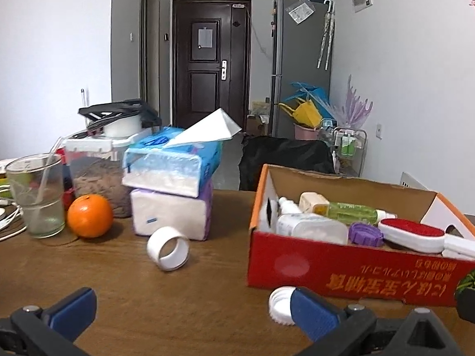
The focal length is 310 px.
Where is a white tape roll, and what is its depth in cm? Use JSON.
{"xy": [177, 259], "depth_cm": 34.9}
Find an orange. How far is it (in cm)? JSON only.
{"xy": [91, 213], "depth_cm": 38.7}
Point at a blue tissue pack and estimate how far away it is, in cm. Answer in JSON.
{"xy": [181, 170], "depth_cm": 36.2}
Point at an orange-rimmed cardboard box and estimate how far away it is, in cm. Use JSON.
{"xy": [351, 271], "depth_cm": 27.7}
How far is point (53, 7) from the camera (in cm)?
208.4
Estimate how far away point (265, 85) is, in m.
4.20
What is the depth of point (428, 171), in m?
1.05
